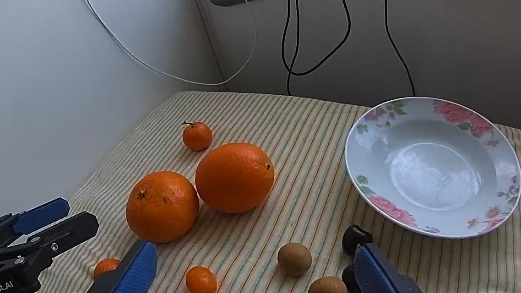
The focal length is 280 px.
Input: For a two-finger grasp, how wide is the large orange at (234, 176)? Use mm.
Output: It measures about 73 mm.
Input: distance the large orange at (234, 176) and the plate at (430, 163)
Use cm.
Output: Best guess: 19.4 cm.
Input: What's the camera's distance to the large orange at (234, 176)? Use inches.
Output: Looks like 9.5 in.
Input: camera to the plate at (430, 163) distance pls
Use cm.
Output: It's roughly 24.2 cm from the lens.
